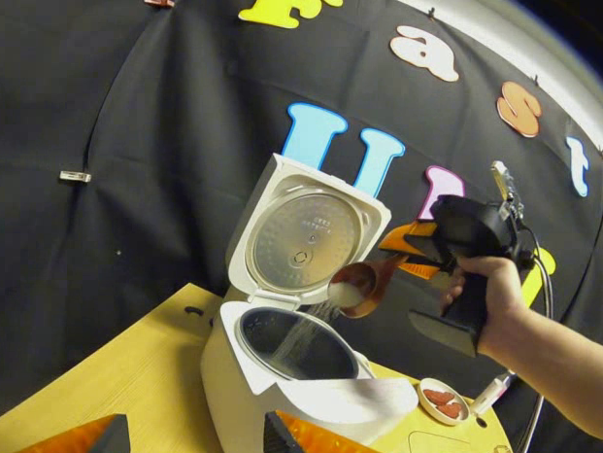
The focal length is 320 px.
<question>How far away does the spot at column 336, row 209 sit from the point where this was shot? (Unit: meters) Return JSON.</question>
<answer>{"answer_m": 0.492}</answer>
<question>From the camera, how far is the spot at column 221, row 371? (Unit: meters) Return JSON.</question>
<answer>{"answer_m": 0.356}</answer>
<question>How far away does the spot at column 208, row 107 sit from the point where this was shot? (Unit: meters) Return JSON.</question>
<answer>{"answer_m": 0.786}</answer>
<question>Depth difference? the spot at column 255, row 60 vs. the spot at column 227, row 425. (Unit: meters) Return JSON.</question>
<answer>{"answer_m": 0.504}</answer>
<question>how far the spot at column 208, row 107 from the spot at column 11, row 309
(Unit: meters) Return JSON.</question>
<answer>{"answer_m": 0.854}</answer>
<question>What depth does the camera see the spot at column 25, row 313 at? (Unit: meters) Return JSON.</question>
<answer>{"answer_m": 0.584}</answer>
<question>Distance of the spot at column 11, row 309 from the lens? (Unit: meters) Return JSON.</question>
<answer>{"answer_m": 0.528}</answer>
